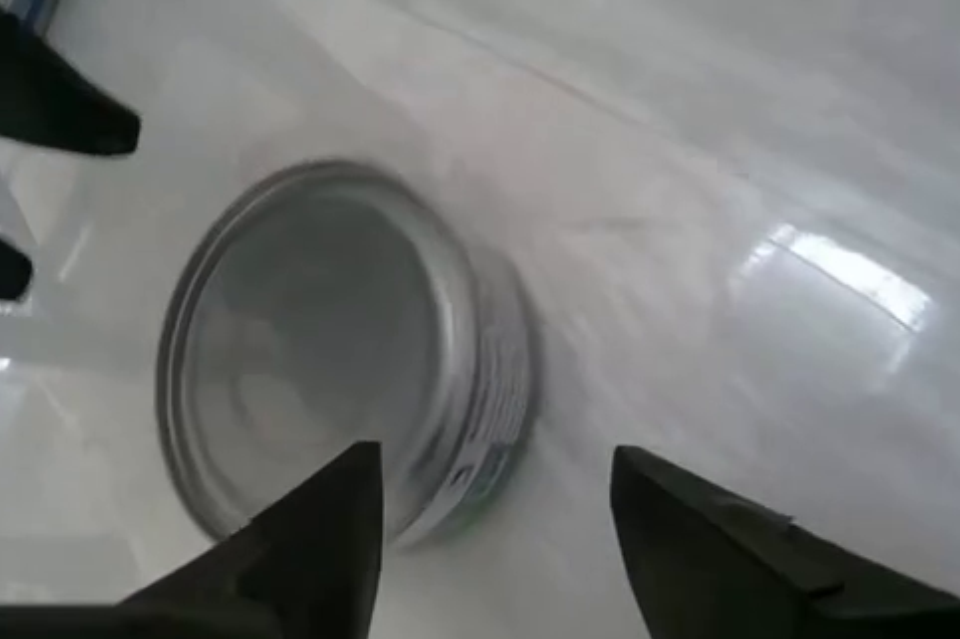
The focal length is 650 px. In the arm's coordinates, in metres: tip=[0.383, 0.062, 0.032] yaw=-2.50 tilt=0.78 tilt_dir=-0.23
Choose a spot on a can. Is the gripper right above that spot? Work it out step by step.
Can: at (343, 339)
Going straight down, the gripper lands at: (571, 474)
Gap right in the picture ≈ -0.034 m
Gap up in the picture ≈ 0.026 m
Picture right, in the arm's axes = (cos(yaw), sin(yaw)) = (cos(-2.50), sin(-2.50)) = (-0.801, -0.598)
Picture up, in the arm's axes = (-sin(yaw), cos(yaw)) = (0.598, -0.801)
Move = gap right × picture right + gap up × picture up = -0.034 × (-0.801, -0.598) + 0.026 × (0.598, -0.801) = (0.043, 0.000) m
Goal = tip + move = (0.383, 0.062) + (0.043, 0.000) = (0.426, 0.062) m
Length of the move = √(0.043² + 0.000²) = 0.043 m
Lined up (within 0.02 m)? 0.043 ≥ 0.02, so no
